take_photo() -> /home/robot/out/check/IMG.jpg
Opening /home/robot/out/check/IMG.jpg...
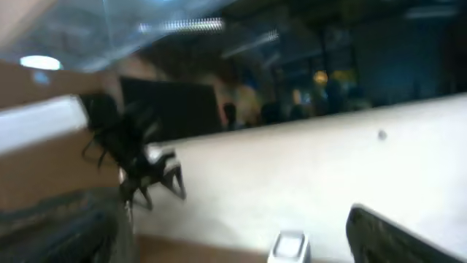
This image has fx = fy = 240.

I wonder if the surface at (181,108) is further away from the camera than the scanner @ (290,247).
yep
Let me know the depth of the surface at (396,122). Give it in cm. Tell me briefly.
That's 54.1 centimeters.
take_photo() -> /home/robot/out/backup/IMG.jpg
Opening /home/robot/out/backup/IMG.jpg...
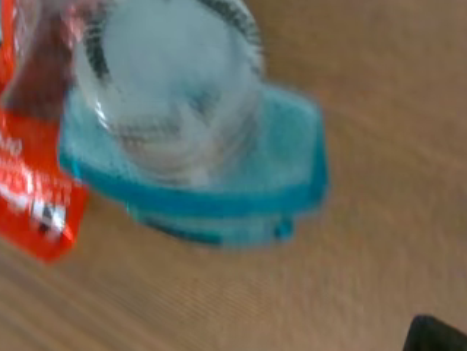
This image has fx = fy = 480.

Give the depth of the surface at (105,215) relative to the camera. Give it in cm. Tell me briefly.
24.7 centimeters.
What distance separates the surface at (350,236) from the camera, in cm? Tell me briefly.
Roughly 24.5 centimeters from the viewpoint.
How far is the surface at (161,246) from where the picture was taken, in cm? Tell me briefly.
It's roughly 24.4 centimeters from the lens.
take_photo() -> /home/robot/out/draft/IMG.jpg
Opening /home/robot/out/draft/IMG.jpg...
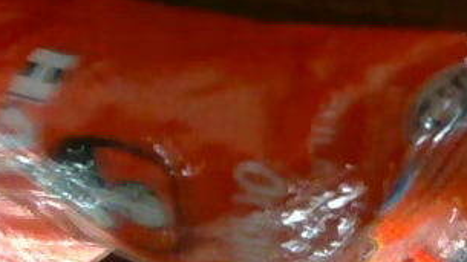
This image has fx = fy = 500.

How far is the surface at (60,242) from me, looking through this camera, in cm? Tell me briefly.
Roughly 9.8 centimeters.
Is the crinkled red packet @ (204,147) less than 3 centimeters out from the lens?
nope
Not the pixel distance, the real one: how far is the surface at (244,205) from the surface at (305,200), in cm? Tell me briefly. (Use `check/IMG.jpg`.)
They're about 20.7 centimeters apart.
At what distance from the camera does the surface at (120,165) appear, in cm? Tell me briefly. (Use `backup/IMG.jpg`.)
I'd say 11.7 centimeters.
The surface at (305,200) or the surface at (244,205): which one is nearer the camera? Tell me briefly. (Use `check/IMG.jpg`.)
The surface at (305,200) is closer to the camera.
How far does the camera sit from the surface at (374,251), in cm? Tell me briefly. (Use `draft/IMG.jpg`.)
Depth: 7.6 centimeters.
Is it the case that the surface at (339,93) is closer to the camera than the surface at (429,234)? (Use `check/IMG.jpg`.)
nope
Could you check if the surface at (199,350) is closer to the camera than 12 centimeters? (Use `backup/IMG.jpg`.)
nope
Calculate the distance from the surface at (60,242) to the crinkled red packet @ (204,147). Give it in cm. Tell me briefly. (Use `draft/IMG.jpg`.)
Close to 4.6 centimeters.
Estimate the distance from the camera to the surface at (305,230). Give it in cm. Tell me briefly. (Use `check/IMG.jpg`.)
Its depth is about 67.2 centimeters.
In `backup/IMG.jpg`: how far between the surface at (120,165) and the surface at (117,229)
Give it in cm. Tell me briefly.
~13.6 centimeters
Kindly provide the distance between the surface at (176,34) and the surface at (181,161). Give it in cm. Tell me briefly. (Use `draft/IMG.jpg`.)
About 1.8 centimeters apart.
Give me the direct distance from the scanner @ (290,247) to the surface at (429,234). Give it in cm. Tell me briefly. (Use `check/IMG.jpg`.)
Around 31.5 centimeters, point to point.
